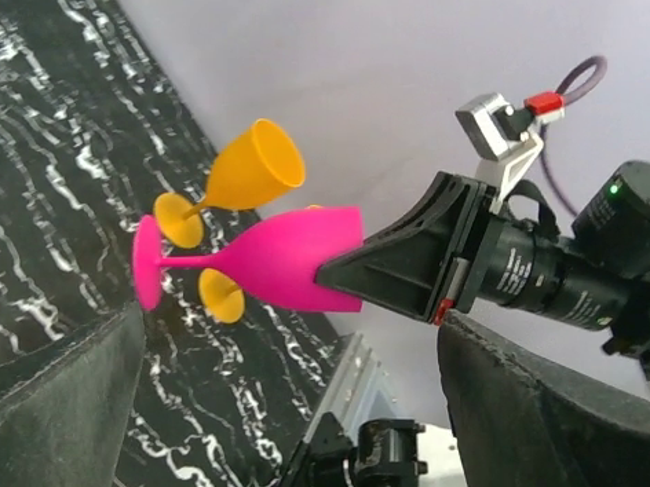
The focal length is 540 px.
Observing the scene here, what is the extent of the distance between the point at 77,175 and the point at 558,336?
66.7cm

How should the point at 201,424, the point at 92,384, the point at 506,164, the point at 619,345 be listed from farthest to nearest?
the point at 201,424 → the point at 619,345 → the point at 506,164 → the point at 92,384

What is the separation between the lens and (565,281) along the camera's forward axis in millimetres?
365

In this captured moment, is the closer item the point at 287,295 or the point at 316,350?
the point at 287,295

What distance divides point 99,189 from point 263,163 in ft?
0.602

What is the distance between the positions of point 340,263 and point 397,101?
418 millimetres

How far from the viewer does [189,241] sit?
64.9cm

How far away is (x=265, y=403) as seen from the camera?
25.32 inches

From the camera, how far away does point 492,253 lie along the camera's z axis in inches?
13.79

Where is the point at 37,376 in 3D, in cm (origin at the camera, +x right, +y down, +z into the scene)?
(-5.0, 2.3, 9.1)

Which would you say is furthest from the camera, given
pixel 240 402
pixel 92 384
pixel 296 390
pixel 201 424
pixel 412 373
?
pixel 412 373

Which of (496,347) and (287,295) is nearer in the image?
(496,347)

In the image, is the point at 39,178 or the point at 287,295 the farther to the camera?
the point at 39,178

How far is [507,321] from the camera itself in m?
0.799

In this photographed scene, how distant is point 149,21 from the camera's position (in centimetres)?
77.1

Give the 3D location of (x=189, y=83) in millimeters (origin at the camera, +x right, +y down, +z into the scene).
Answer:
(-199, -235, 784)

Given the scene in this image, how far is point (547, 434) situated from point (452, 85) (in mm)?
668

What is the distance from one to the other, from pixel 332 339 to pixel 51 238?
462mm

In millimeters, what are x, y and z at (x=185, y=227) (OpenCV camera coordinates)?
(-171, -19, 654)

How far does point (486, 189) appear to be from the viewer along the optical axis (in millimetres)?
358

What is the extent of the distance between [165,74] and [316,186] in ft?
0.881

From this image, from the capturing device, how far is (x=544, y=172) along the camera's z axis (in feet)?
2.294

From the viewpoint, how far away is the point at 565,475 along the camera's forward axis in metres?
0.079
